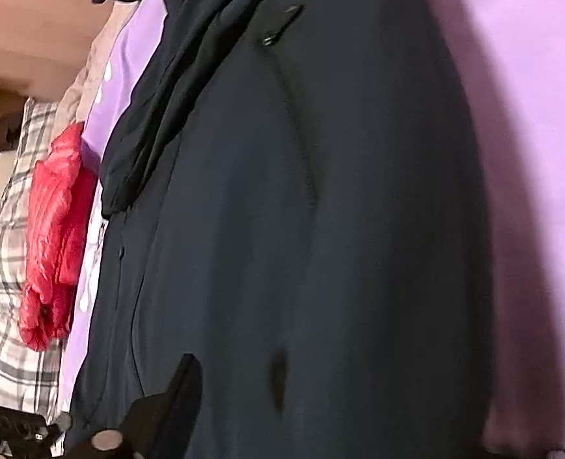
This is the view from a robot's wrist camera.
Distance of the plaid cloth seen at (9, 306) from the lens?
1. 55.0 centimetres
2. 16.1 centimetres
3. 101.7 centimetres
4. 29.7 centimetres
3. 101.7 centimetres
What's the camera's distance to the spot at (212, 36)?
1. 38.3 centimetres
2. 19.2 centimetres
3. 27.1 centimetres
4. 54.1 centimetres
3. 27.1 centimetres
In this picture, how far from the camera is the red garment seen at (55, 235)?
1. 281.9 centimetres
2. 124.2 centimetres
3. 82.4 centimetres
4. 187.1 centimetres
3. 82.4 centimetres
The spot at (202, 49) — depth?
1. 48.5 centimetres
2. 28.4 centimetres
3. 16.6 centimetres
2. 28.4 centimetres
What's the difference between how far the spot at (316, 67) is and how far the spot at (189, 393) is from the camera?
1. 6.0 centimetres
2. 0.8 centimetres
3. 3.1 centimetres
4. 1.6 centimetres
1. 6.0 centimetres
